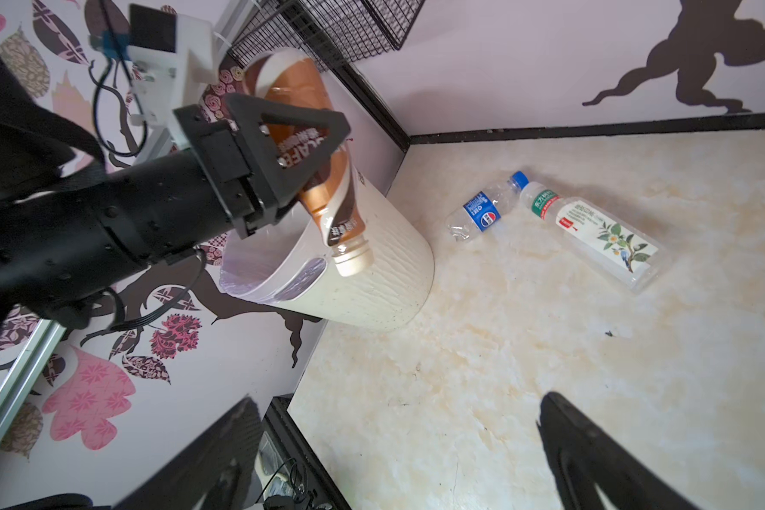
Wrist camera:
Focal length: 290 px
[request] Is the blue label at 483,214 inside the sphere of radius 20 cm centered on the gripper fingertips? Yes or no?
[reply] no
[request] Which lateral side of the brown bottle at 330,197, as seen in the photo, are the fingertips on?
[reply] right
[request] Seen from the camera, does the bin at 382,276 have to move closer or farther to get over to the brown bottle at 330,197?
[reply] closer
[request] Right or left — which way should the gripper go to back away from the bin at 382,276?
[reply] right
